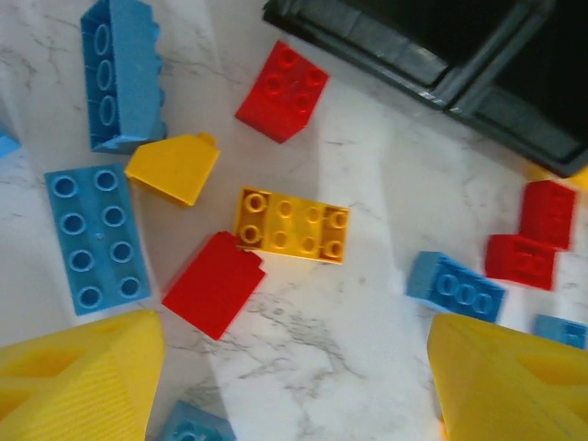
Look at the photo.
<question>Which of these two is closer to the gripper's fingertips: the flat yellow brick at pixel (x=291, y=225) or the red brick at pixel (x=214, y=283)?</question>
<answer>The red brick.</answer>
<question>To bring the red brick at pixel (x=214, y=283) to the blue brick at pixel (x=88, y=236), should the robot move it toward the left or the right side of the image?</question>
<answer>Left.</answer>
